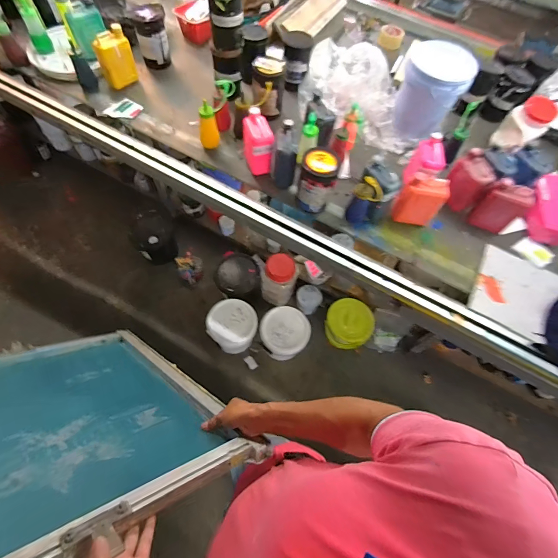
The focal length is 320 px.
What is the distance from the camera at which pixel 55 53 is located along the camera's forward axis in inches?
45.25

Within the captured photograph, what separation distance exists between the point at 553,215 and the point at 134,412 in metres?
1.300

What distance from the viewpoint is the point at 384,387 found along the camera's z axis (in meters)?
1.545

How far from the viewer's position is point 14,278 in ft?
5.303

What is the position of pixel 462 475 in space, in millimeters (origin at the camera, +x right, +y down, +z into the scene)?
(125, 134, 217)

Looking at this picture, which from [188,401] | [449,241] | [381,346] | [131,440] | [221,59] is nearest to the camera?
[131,440]

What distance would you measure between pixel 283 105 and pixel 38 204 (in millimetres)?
1550

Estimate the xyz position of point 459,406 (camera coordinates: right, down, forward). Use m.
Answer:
(0.815, 0.573, 1.434)

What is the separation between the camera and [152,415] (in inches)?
27.17

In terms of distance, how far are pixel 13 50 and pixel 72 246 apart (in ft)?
2.912

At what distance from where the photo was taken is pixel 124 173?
5.279 ft

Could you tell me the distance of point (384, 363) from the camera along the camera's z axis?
5.071 feet

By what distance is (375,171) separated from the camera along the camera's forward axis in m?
0.858

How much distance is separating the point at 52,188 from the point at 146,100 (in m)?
1.096

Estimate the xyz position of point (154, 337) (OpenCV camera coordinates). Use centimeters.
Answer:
(-58.3, 27.6, 149.4)

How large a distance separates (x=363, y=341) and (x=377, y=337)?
132 mm

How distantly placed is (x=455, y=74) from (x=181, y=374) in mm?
1230

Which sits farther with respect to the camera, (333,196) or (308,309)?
(308,309)

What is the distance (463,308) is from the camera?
80.7 centimetres

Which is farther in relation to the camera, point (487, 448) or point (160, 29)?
point (160, 29)

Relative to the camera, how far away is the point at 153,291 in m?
1.651

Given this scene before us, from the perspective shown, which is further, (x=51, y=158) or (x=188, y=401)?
(x=51, y=158)

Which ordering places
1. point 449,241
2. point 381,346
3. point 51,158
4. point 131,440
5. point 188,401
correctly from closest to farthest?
point 131,440 → point 188,401 → point 449,241 → point 381,346 → point 51,158
